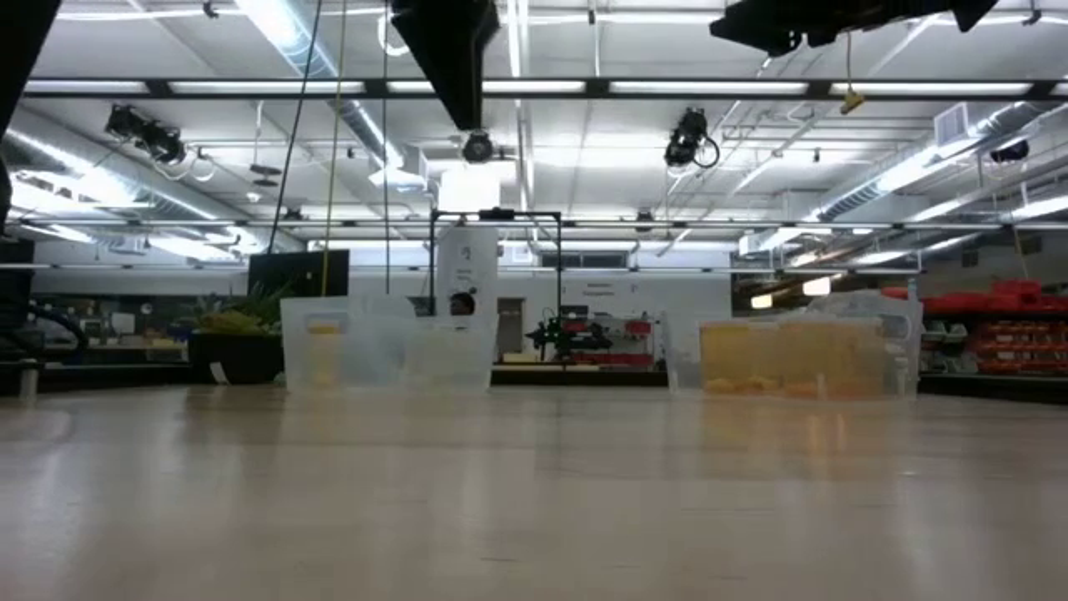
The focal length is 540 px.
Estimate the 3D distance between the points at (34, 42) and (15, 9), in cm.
2.2
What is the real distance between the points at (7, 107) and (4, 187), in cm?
5.6
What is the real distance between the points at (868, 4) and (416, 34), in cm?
31.4
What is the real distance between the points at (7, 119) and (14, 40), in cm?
5.4
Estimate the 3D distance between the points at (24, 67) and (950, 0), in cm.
71.3
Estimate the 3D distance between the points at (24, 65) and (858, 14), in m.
0.594
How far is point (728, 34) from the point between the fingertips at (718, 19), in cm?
2.9
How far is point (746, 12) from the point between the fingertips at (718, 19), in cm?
3.3
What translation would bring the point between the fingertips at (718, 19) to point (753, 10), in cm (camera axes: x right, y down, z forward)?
1.8, 0.9, -3.1
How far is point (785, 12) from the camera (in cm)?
43.4
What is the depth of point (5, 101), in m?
0.382
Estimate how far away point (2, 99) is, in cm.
37.9
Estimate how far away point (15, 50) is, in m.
0.375
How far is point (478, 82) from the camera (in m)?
0.394
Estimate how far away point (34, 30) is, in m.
0.380
